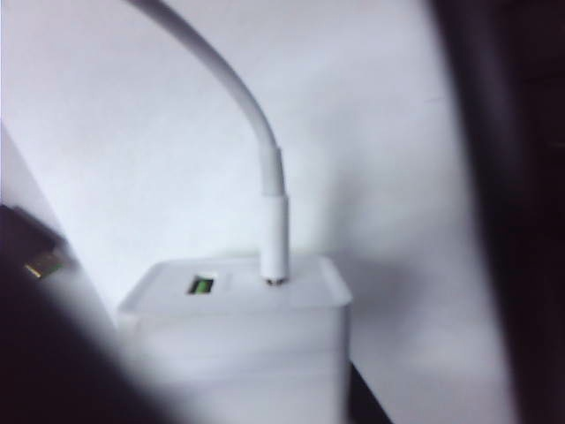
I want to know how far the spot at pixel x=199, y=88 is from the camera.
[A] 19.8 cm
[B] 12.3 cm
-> [B] 12.3 cm
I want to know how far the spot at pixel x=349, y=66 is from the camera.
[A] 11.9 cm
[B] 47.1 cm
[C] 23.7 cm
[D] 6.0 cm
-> [A] 11.9 cm
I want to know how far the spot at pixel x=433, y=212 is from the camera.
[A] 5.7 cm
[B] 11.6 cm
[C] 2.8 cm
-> [B] 11.6 cm
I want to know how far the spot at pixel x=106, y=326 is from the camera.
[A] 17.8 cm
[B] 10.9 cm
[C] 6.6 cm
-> [A] 17.8 cm
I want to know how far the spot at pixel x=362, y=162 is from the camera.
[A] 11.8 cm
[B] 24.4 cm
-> [A] 11.8 cm
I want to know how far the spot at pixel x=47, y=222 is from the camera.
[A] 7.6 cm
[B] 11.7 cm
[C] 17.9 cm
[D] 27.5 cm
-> [C] 17.9 cm
